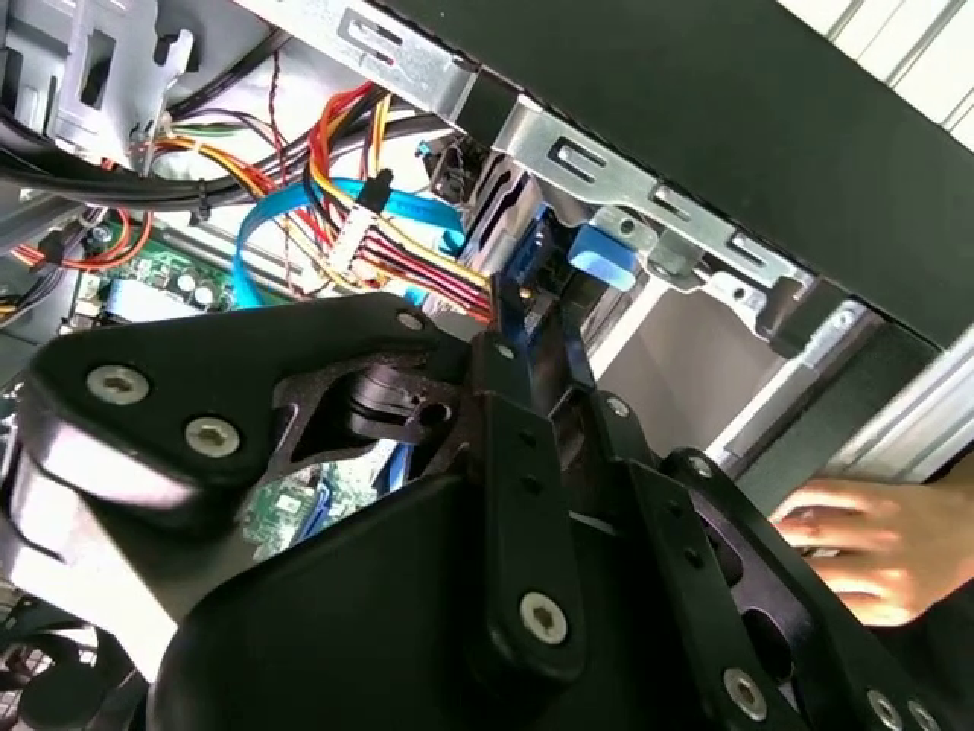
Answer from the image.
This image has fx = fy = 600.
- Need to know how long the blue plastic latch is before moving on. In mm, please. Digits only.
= 17
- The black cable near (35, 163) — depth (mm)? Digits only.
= 186
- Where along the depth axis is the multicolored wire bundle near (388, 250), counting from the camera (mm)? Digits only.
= 152
